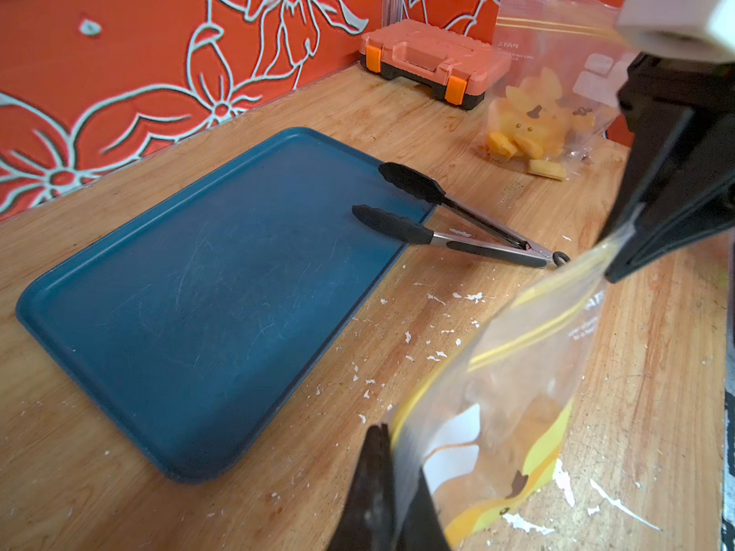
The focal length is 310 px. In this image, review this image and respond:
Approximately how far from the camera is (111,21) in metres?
0.393

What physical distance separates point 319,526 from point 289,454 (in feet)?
0.162

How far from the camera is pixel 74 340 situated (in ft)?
0.974

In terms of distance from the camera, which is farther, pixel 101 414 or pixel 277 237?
pixel 277 237

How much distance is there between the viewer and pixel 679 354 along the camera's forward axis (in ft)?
0.935

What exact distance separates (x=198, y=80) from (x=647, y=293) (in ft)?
2.207

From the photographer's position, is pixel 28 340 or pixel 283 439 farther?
pixel 28 340

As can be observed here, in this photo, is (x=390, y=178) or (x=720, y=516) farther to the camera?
(x=390, y=178)

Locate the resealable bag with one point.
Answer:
(510, 381)

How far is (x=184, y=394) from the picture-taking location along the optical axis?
0.269 meters

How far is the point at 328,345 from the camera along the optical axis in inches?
11.46

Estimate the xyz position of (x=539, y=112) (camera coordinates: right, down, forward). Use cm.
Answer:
(24.7, -21.9, 41.5)

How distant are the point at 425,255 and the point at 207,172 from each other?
319 mm

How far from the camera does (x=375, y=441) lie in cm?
8.7

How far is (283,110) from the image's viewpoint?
1.784 ft

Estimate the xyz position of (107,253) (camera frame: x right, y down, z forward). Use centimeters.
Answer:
(-27.5, -2.3, 35.5)

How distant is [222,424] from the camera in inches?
10.08

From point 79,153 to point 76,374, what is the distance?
0.303 m
